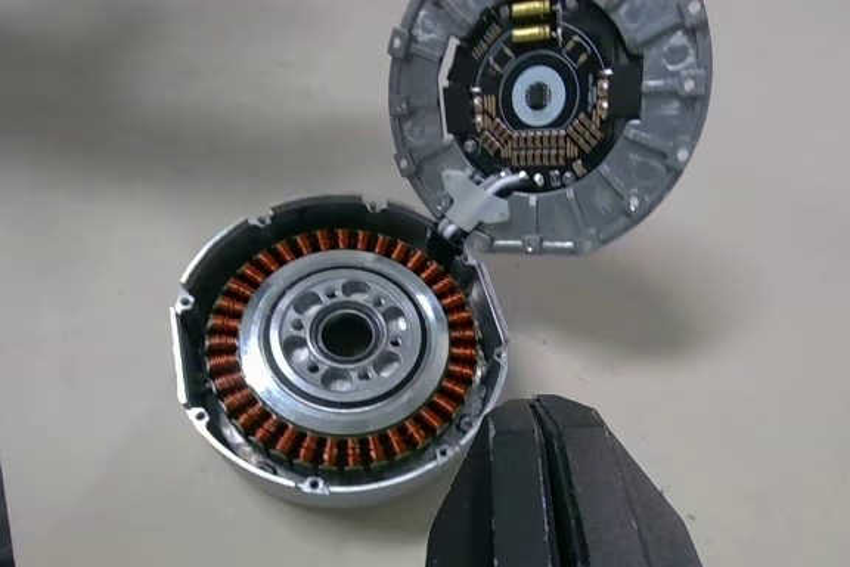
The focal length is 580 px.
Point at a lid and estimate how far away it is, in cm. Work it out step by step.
Pixel: (549, 117)
Edge pixels: (391, 126), (701, 126)
Span in the image = 701 - 391 = 310 px
Actual span ≈ 8.3 cm
Distance = focal length · actual span / span in the image = 580 · 8.3 / 310 = 15.5 cm
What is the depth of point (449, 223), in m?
0.166
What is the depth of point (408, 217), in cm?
17.3
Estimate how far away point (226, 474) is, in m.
0.167
